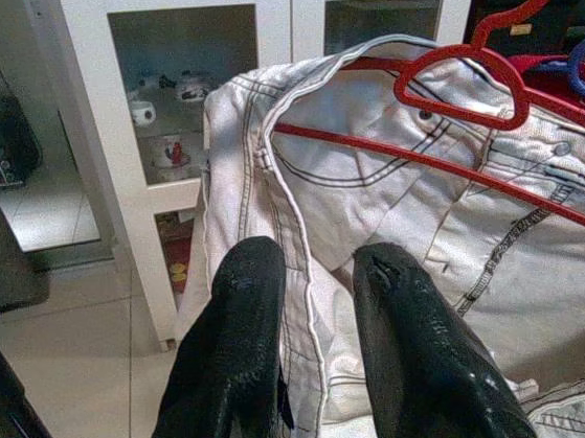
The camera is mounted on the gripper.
Determine the distance from the spot at x=227, y=112 to the spot at x=271, y=56. I need it in inches.
21.2
Depth to the spot at x=530, y=98, please. I need it in inches.
10.1
Tell me how far into the scene the spot at x=227, y=112 sits, measured from the camera. I need it in inches.
11.1
Is it the case that the spot at x=271, y=56 lies farther from the camera than the spot at x=247, y=143?
yes
Find out if the spot at x=400, y=122 is farther than 8 in from the camera
yes
How far is the spot at x=500, y=124 from where the picture was taken (inches)?
9.9
Judging from the image, how far is the spot at x=500, y=124 from the spot at x=247, y=143 (inches)?
6.0
